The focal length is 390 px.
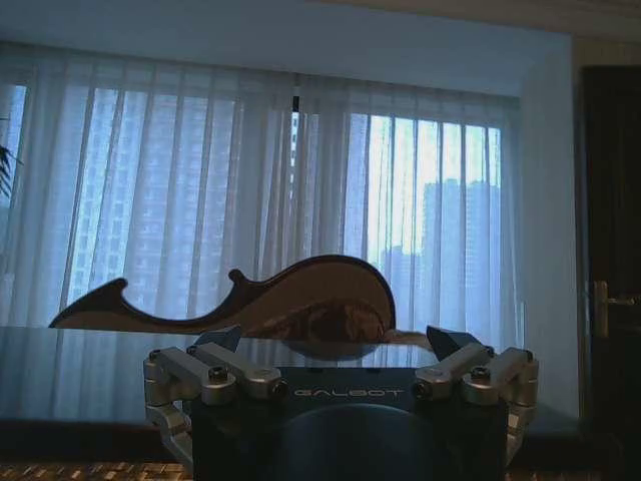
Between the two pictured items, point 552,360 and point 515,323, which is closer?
point 552,360

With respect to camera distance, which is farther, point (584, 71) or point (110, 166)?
point (110, 166)

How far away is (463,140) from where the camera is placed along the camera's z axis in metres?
2.850

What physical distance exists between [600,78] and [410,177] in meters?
1.203

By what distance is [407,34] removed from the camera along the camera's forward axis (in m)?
2.058

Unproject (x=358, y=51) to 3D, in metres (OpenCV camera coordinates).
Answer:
(0.238, -1.106, 2.262)

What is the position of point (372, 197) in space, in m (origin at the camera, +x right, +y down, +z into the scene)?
(0.383, -0.309, 2.726)

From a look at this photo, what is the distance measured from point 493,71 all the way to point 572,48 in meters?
0.475

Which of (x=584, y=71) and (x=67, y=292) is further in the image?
(x=67, y=292)

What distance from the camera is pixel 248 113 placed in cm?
268.5

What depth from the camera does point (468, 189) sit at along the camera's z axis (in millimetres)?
2806

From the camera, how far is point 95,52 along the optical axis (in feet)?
8.589

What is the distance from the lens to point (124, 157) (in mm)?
2557

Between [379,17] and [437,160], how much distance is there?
1159 millimetres

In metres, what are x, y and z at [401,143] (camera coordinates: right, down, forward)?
(0.600, -0.704, 2.796)

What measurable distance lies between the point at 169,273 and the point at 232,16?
153.4cm

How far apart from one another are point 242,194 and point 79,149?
109.4 centimetres

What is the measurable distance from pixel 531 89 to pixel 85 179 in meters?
2.790

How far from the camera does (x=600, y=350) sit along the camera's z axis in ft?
5.470

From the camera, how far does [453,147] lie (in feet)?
9.298

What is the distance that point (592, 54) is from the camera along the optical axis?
195.1 centimetres
